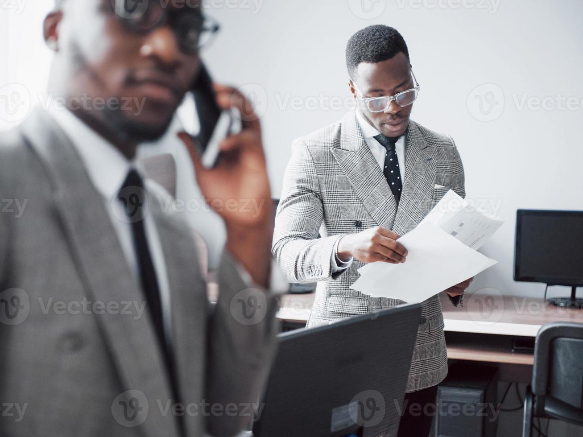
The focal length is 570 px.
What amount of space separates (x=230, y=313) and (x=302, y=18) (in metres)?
3.08

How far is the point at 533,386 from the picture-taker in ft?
7.17

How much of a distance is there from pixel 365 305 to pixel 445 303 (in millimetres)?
1586

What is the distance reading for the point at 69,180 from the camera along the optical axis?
0.42 metres

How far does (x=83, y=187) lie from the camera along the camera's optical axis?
1.40 feet

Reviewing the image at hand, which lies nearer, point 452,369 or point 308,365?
point 308,365

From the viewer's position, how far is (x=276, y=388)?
741mm

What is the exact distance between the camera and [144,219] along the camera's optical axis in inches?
18.6

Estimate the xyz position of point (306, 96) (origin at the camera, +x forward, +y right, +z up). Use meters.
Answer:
(3.41, 0.09, 0.73)

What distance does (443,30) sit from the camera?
312 centimetres

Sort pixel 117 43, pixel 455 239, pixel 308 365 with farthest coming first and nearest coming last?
1. pixel 455 239
2. pixel 308 365
3. pixel 117 43

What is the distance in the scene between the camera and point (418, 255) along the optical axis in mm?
1352

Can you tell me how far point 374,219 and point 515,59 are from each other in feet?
6.42

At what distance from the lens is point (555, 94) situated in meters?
3.00

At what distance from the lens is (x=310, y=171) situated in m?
1.54

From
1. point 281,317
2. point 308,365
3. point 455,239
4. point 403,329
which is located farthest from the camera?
point 281,317

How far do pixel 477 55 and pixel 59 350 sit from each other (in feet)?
10.1

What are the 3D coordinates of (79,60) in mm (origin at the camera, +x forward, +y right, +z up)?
(433, -162, 120)

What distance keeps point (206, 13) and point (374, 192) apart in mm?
1089

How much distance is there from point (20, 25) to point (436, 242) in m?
0.94

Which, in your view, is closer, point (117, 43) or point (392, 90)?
point (117, 43)

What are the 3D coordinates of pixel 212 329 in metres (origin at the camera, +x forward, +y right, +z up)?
(0.52, -0.07, -0.10)

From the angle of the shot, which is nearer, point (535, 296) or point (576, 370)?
point (576, 370)
